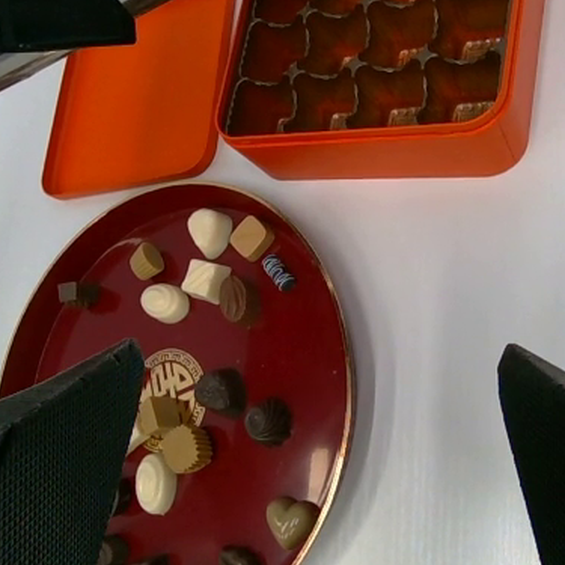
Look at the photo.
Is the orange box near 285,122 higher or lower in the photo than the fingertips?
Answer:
higher
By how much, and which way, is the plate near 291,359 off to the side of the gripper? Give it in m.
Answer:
0.021 m to the left
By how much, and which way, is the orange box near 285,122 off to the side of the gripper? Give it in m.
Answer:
0.026 m to the left
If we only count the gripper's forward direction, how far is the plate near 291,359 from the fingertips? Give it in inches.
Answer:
4.7 in
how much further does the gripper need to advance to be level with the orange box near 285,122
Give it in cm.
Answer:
24.2 cm
